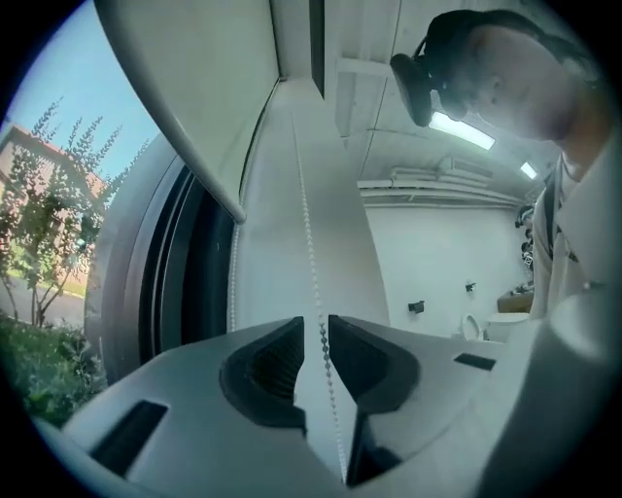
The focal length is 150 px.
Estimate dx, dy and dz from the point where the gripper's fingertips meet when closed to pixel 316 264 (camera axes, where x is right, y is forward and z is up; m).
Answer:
(-0.002, 0.094, 0.031)

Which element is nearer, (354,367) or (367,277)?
(354,367)

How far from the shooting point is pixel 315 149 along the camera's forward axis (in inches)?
11.41

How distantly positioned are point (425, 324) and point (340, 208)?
2.043 metres

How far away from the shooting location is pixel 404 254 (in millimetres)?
1737

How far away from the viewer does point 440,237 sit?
1.807m

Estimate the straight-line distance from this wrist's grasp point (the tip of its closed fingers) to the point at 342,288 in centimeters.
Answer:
8.6

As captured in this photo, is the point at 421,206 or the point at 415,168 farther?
the point at 421,206

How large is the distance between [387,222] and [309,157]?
192.3 centimetres

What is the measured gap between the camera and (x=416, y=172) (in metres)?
1.628

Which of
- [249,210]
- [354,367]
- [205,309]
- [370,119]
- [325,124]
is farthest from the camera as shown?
[370,119]

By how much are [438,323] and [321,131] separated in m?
2.283

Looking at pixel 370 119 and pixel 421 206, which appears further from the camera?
pixel 421 206

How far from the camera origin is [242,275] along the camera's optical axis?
8.12 inches

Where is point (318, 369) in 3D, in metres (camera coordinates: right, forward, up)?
(0.008, 0.156, -0.155)

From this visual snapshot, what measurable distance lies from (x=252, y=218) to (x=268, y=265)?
3.58 inches

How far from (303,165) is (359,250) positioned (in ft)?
0.659

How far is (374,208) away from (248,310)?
2.116 m

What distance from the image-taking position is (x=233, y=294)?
197mm

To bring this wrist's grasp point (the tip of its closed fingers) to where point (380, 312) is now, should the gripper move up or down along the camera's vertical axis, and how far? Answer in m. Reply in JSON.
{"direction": "down", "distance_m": 0.032}

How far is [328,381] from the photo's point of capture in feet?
0.483

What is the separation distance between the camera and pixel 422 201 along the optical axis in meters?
1.923

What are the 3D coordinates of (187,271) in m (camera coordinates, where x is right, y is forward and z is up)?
(-0.168, 0.161, -0.032)

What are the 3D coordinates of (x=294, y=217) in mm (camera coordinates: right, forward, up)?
(-28, 233, 49)

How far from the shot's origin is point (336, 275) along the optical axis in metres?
0.197

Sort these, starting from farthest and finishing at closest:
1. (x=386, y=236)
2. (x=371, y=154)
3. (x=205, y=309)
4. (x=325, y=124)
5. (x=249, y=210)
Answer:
(x=386, y=236), (x=371, y=154), (x=325, y=124), (x=249, y=210), (x=205, y=309)

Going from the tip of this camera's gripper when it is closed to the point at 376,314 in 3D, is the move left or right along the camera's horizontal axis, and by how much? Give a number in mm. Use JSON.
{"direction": "right", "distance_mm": 76}
